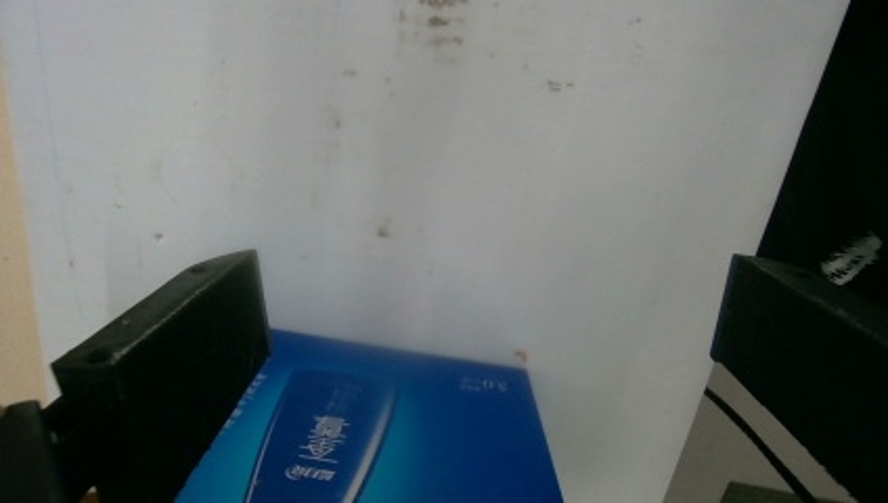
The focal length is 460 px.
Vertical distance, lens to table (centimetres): 30.0
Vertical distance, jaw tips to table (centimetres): 19.3
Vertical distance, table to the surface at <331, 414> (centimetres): 8.8
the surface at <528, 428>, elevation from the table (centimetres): 7.2
